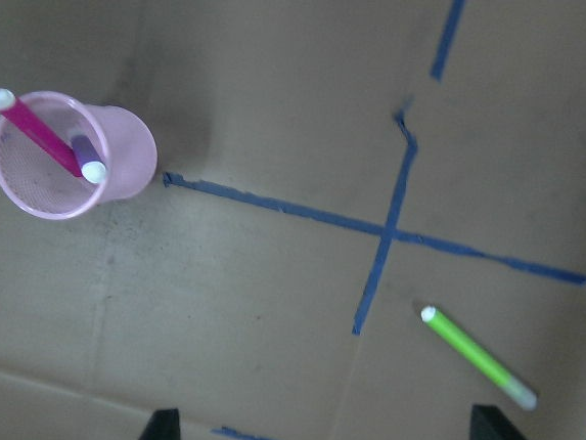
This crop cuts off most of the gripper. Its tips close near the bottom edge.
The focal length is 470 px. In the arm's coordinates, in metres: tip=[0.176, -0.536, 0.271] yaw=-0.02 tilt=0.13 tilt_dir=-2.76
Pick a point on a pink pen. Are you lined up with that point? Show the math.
Pink pen: pixel (11, 107)
Where the gripper would land: (336, 267)
Offset right in the image ≈ -0.211 m
Offset up in the image ≈ 0.131 m
Image right, in the arm's axes = (cos(yaw), sin(yaw)) = (cos(-0.02), sin(-0.02)) = (1.000, -0.020)
Image up, in the arm's axes = (-sin(yaw), cos(yaw)) = (0.020, 1.000)
Move = offset right × image right + offset up × image up = -0.211 × (1.000, -0.020) + 0.131 × (0.020, 1.000) = (-0.208, 0.135) m
New position = tip + move = (0.176, -0.536) + (-0.208, 0.135) = (-0.032, -0.401) m
Distance to move = √((-0.208)² + 0.135²) = 0.248 m
Lined up (within 0.02 m)? 0.248 ≥ 0.02, so no
